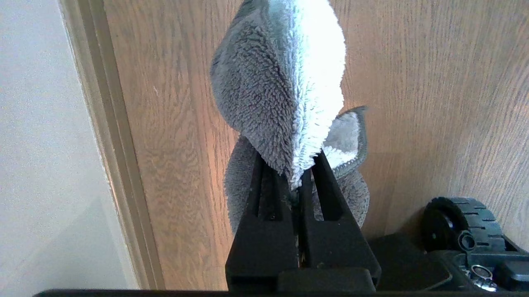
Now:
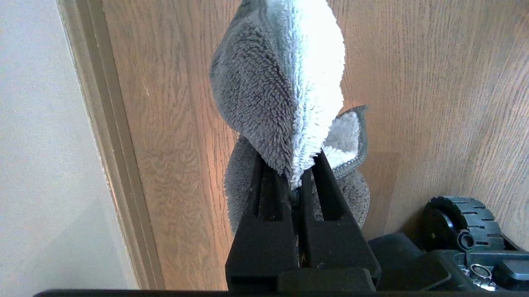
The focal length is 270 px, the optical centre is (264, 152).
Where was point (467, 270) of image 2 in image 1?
[468, 271]
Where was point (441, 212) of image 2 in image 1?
[442, 213]
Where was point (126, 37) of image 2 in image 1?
[127, 36]
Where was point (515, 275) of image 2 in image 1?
[517, 276]
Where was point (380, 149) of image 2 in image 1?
[381, 150]
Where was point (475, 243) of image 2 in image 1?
[476, 244]
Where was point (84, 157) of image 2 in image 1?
[85, 156]
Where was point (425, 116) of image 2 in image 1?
[426, 116]
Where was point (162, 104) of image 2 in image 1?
[163, 104]
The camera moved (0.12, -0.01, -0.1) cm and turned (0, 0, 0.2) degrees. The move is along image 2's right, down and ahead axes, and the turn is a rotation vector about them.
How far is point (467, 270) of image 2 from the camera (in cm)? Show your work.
Match in image 1: (468, 271)
Lens distortion: small
Without the rotation = (468, 271) rotated by (0, 0, -0.2) degrees = (468, 270)
Parallax in x = 468 - 467 = 1 px, too small to triangulate
Depth by eye: about 34.3 cm
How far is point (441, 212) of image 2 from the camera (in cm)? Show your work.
Match in image 1: (442, 213)
Lens distortion: small
Without the rotation = (442, 213) rotated by (0, 0, -0.2) degrees = (442, 212)
Parallax in x = 442 - 441 = 1 px, too small to triangulate
Depth by eye: about 46.3 cm
